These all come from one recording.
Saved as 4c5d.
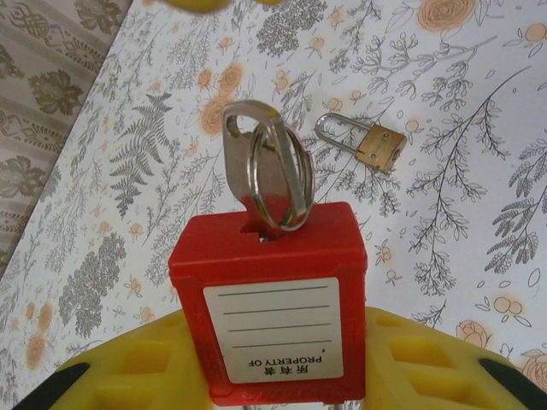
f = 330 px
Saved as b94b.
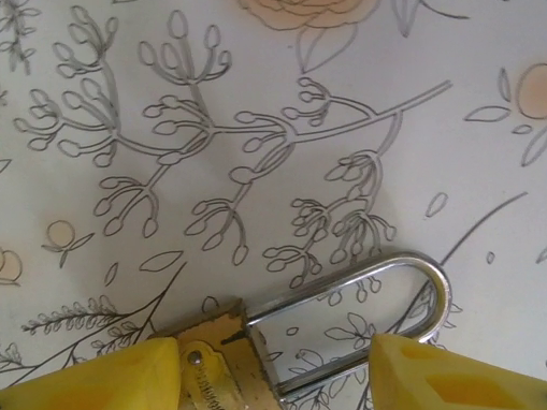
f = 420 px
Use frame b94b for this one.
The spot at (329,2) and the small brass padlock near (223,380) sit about 9.4 centimeters from each other.
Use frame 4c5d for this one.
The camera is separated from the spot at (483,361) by 6.4 centimeters.
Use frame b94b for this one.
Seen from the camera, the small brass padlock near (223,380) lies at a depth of 10.3 centimeters.
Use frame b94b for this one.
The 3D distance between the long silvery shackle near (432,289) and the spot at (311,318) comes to 3.2 centimeters.
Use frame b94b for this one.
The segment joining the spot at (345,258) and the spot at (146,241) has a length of 5.0 centimeters.
